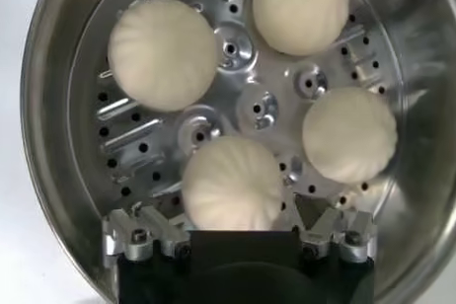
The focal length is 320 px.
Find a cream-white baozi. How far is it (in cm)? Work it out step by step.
Location: (164, 55)
Opposite edges: (113, 29), (212, 78)
Size in pixels = √((212 − 113)² + (78 − 29)²) = 110 px
Physical size ≈ 7.1 cm
Distance from the camera = focal length × physical size / size in pixels = 320 × 7.1 / 110 = 20.7 cm
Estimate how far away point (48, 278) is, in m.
0.354
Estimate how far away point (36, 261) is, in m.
0.352
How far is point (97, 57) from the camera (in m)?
0.229
